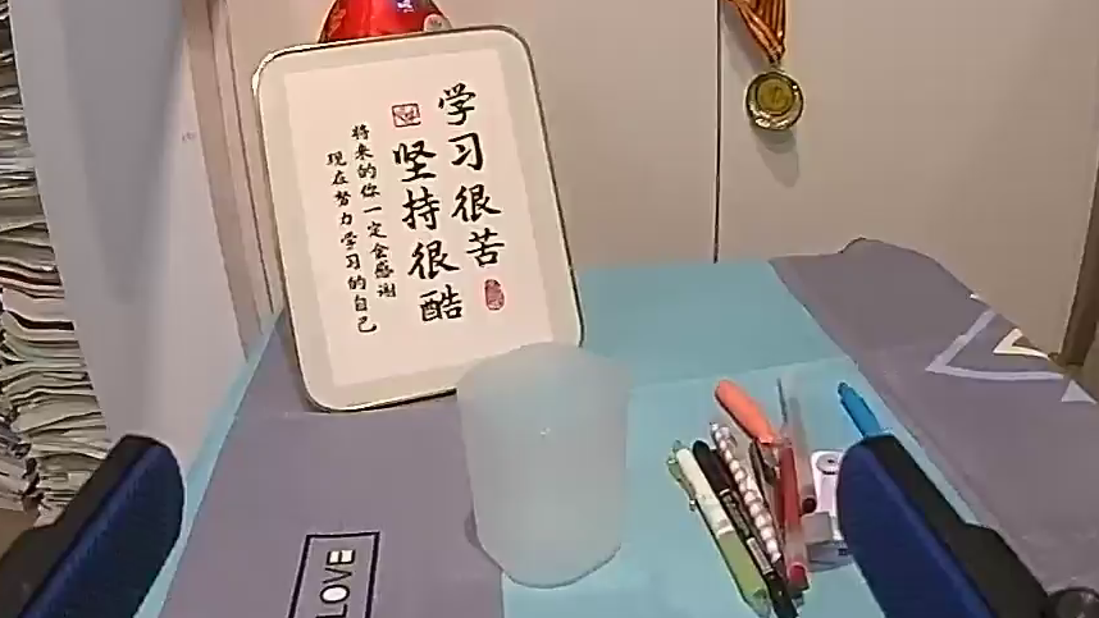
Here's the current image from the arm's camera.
**Question:** width of the frosted plastic cup, in centimeters? Round it.
**Answer:** About 7cm, judging by the image.

**Question:** I need to know which of the medal at pixel (774, 101) and the frosted plastic cup is farther from the camera.
**Answer:** I think the medal.

